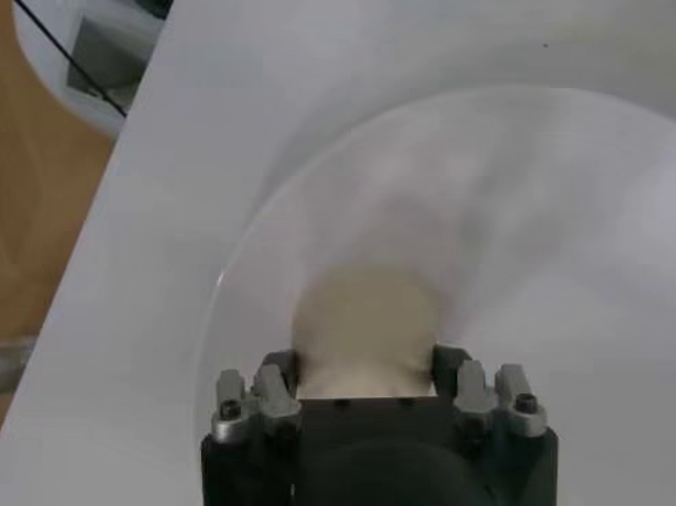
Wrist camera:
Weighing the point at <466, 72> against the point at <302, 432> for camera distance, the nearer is the point at <302, 432>.
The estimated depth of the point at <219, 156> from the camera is 26 cm.
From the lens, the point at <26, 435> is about 26 cm away.
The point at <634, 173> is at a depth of 22 cm.
